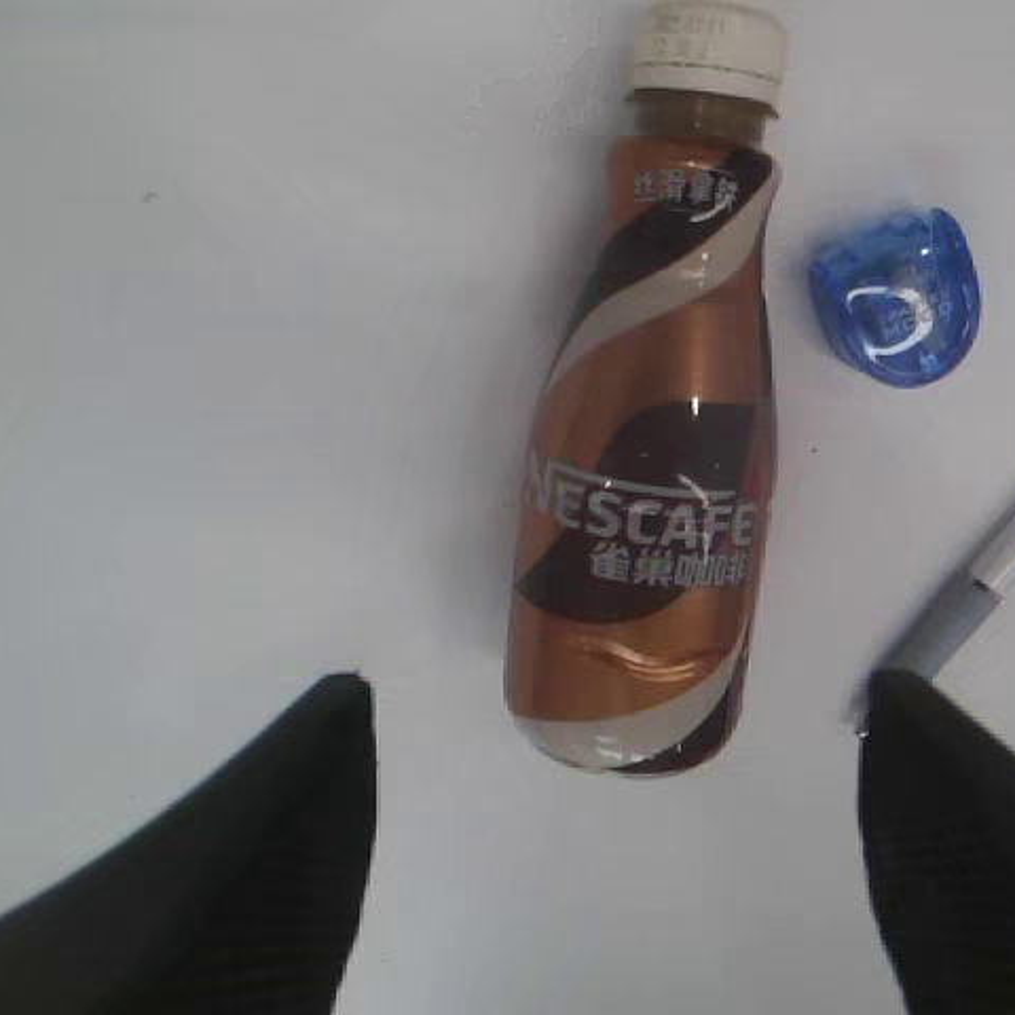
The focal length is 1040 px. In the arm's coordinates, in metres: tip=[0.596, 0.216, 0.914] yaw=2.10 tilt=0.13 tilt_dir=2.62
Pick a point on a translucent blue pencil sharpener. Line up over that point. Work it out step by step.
Translucent blue pencil sharpener: at (893, 284)
Where the gripper would land: (559, 477)
Gap right in the picture ≈ 0.080 m
Gap up in the picture ≈ 0.036 m
Picture right, in the arm's axes = (cos(yaw), sin(yaw)) = (cos(2.10), sin(2.10)) = (-0.505, 0.863)
Picture up, in the arm's axes = (-sin(yaw), cos(yaw)) = (-0.863, -0.505)
Move = gap right × picture right + gap up × picture up = 0.080 × (-0.505, 0.863) + 0.036 × (-0.863, -0.505) = (-0.071, 0.051) m
Goal = tip + move = (0.596, 0.216) + (-0.071, 0.051) = (0.525, 0.267) m
Distance to move = √((-0.071)² + 0.051²) = 0.087 m
Lined up before moving (within 0.02 m)? 0.087 ≥ 0.02, so no
